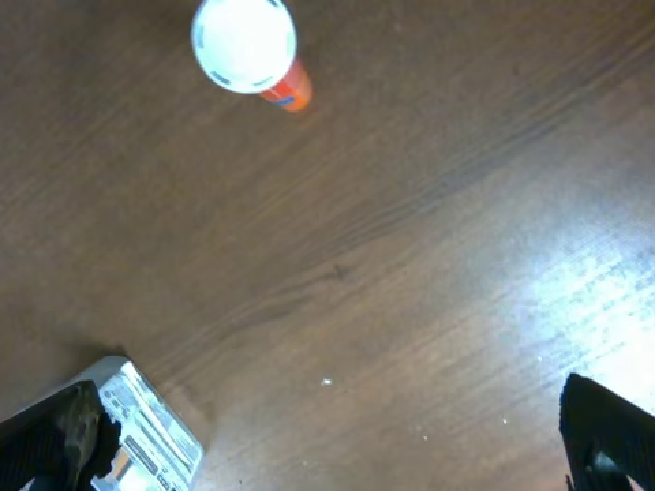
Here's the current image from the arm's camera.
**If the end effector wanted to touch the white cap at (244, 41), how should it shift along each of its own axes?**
left by 0.024 m; up by 0.072 m; forward by 0.092 m

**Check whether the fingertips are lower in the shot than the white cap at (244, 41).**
yes

